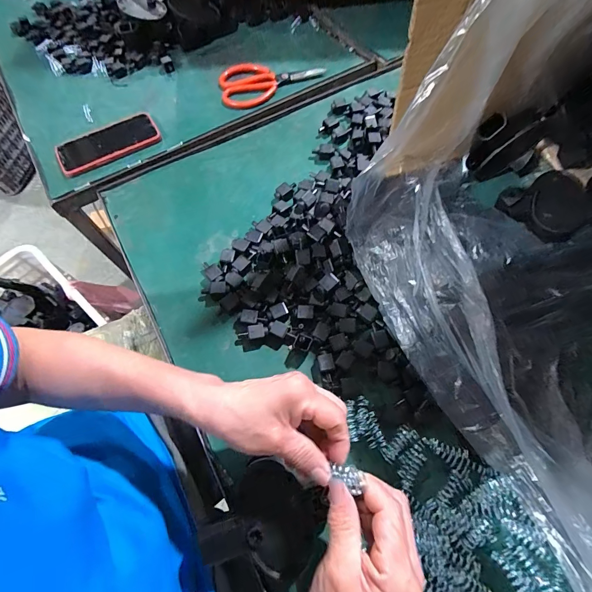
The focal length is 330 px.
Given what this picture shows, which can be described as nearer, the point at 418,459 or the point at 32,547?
the point at 32,547

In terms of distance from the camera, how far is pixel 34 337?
0.988 ft

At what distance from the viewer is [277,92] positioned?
0.565 meters

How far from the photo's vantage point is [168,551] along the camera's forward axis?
332mm

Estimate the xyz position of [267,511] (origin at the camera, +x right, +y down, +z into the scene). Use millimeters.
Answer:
(-28, 212, 328)

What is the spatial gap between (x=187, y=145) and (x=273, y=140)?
0.136 metres

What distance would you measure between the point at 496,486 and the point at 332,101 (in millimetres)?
566

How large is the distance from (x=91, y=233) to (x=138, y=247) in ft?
0.437

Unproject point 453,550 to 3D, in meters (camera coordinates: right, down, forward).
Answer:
(0.148, 0.239, 0.313)

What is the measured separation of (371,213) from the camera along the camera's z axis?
1.402 feet

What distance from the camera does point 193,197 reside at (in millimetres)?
498

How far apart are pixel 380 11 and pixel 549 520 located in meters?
0.793

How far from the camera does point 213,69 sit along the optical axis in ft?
1.907

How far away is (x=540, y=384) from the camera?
33.8cm

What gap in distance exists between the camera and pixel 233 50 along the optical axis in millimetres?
610

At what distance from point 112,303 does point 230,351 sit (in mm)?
638

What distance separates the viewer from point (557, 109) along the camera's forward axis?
43.6 cm

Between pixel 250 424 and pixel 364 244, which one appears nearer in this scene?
pixel 250 424

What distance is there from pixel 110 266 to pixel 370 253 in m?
1.120

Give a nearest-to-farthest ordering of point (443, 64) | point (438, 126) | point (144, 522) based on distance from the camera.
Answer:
point (443, 64) → point (144, 522) → point (438, 126)

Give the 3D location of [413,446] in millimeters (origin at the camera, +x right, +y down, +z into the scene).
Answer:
(125, 160, 355)

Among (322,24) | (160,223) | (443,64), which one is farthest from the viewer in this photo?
(322,24)
